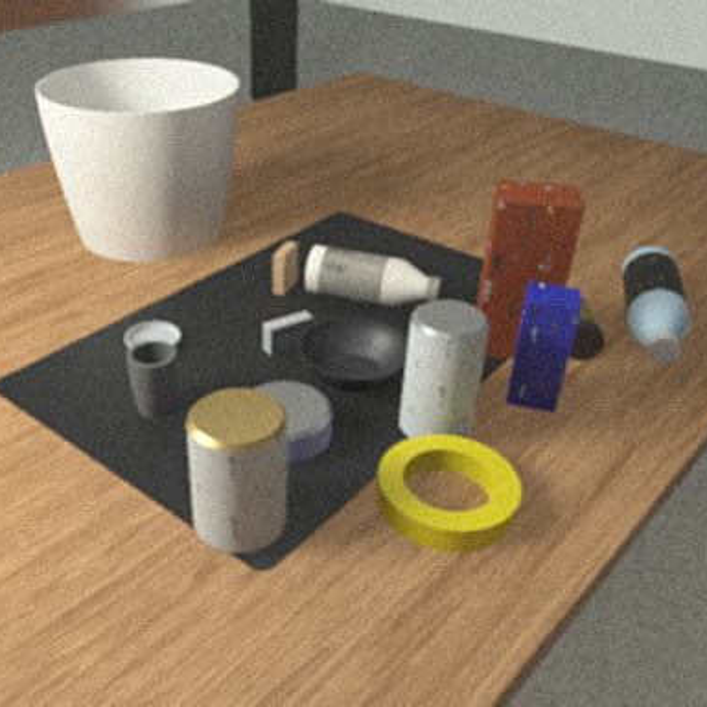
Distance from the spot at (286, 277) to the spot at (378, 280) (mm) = 115
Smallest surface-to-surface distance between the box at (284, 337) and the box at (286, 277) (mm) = 94
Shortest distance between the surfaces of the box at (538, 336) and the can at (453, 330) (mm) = 53
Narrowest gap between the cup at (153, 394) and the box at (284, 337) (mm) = 120
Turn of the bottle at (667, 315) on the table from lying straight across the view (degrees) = 78
